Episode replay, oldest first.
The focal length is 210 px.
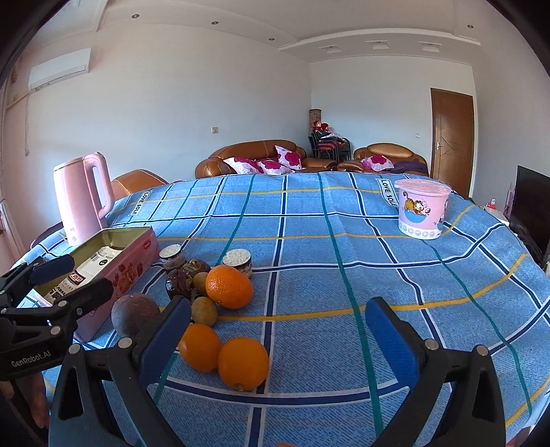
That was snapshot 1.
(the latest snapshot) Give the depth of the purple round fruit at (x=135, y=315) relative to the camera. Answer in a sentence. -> Its depth is about 14.1 centimetres.
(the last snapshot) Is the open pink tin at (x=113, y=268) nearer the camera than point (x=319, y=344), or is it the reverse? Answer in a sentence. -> Point (x=319, y=344) is closer.
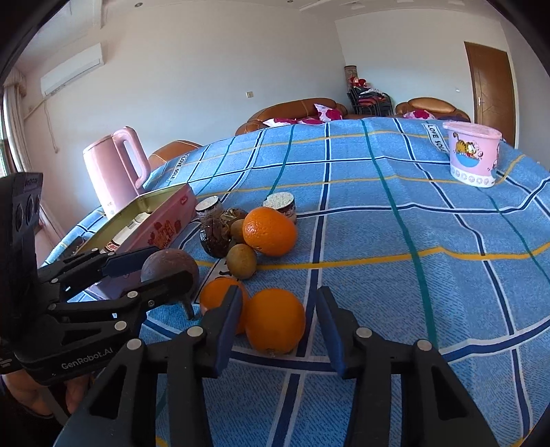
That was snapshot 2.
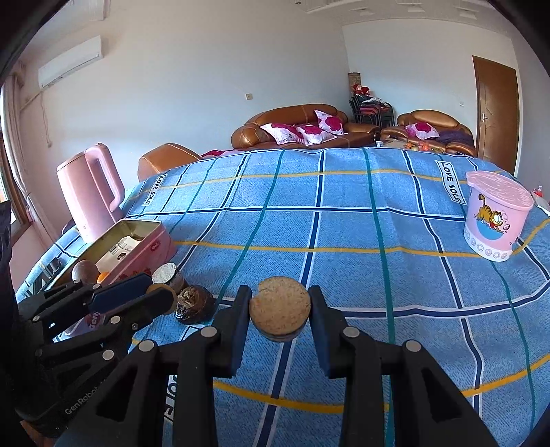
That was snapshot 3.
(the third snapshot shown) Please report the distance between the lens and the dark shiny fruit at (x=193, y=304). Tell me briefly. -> Roughly 17.1 centimetres.
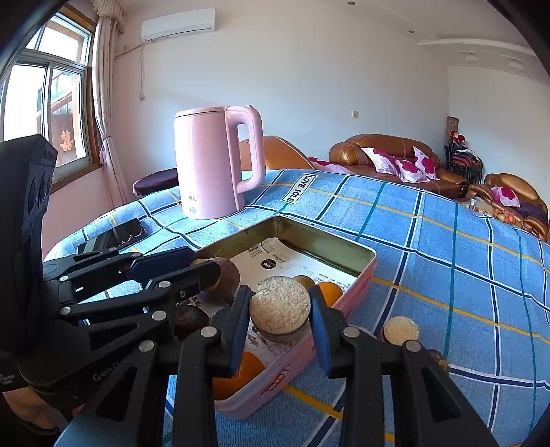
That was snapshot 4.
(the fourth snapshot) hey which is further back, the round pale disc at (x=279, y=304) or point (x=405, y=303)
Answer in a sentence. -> It's point (x=405, y=303).
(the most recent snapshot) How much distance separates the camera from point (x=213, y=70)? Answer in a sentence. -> It's about 163.4 centimetres away.
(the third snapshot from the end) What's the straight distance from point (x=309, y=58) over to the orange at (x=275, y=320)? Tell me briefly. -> ~407.4 centimetres
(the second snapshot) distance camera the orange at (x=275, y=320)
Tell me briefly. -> Depth: 10.0 centimetres.
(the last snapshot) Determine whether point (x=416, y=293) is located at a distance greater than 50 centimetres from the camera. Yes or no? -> no
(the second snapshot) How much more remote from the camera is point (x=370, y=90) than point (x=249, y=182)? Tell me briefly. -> Roughly 253.1 centimetres.
